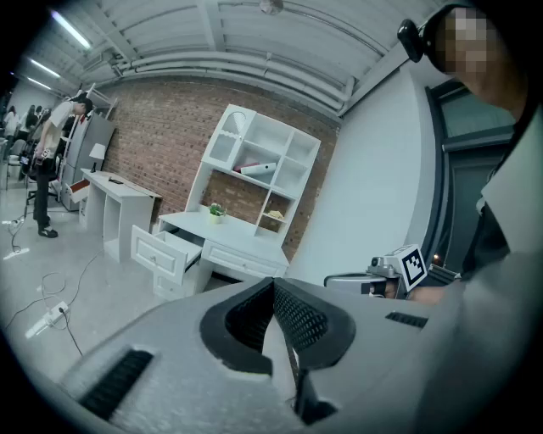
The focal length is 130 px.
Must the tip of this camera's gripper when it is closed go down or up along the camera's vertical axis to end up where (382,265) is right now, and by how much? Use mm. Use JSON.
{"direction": "down", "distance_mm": 44}

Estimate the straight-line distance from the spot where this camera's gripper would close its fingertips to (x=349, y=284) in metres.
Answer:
0.15

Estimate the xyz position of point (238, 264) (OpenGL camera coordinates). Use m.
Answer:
(-0.229, -0.343, -0.852)

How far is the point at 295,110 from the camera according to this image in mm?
1394

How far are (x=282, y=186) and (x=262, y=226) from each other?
1.728 ft

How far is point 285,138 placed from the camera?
52.95 inches

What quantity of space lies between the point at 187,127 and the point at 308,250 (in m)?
2.11

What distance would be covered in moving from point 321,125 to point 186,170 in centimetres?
182.1

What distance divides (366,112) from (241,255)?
6.289 feet

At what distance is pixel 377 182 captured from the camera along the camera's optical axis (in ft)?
2.51

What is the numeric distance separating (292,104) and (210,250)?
1.93m

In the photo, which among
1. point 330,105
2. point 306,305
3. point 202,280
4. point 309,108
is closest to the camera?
point 306,305

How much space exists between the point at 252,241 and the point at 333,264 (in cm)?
71.2

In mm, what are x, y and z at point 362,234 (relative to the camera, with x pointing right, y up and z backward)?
(634, -134, -780)

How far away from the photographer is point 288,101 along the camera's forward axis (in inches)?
53.84

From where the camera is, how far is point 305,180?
120.0 centimetres

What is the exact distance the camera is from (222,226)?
3.782 ft

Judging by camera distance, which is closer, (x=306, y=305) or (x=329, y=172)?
(x=306, y=305)

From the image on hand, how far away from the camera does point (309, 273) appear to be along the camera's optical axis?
1192 millimetres

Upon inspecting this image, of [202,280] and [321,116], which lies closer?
[202,280]

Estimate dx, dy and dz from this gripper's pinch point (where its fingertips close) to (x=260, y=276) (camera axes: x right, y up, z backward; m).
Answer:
(-0.086, -0.397, -0.771)

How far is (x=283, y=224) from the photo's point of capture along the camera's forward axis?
1.35m

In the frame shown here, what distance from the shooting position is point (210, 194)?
139.9cm

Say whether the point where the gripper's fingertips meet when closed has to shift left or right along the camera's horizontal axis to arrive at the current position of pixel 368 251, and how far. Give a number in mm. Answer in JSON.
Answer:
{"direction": "right", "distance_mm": 611}

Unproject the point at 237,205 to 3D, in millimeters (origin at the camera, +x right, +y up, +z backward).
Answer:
(-398, 112, -1450)

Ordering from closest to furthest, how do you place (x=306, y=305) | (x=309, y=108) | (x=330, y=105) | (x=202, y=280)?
(x=306, y=305)
(x=202, y=280)
(x=330, y=105)
(x=309, y=108)

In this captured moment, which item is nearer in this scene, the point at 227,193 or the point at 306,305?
the point at 306,305
